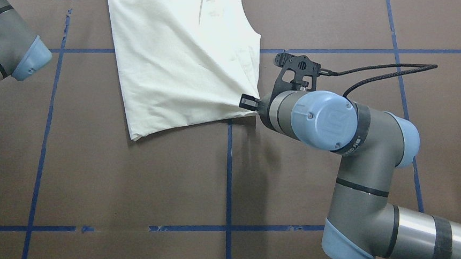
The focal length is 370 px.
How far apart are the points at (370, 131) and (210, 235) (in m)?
0.410
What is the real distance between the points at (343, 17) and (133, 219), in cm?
67.7
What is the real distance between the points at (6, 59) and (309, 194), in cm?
61.5
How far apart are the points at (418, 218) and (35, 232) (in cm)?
69.7
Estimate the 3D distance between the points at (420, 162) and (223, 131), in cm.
43.1
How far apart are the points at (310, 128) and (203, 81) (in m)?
0.416
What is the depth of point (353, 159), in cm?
53.6
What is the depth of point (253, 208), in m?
0.769
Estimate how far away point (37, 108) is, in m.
0.840
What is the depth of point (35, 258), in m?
0.734
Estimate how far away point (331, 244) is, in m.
0.530
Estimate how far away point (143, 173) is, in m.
0.794
